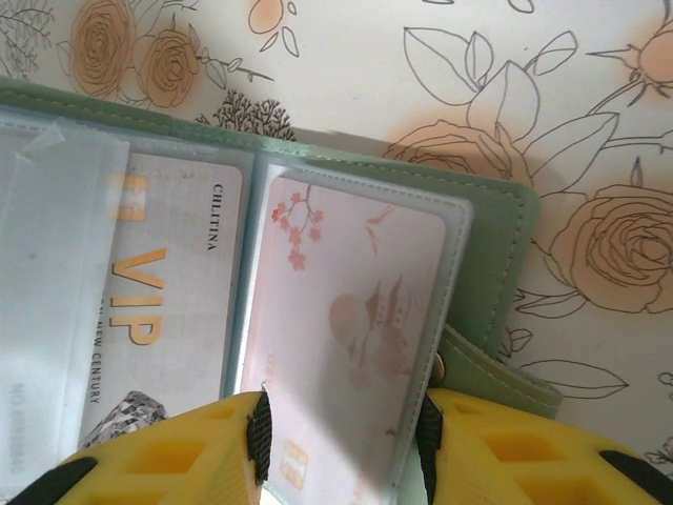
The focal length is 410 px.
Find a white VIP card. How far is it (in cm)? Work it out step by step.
Location: (162, 337)
Edge pixels: (153, 399), (180, 160)
Size in pixels = √((180 - 153)² + (399 - 160)²) = 241 px
True size ≈ 6.4 cm
Depth = focal length · true size / size in pixels = 410 · 6.4 / 241 = 10.9 cm
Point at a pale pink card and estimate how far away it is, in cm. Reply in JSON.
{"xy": [349, 262], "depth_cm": 9.5}
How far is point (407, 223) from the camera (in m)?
0.086
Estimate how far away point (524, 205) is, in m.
0.090
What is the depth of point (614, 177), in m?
0.084
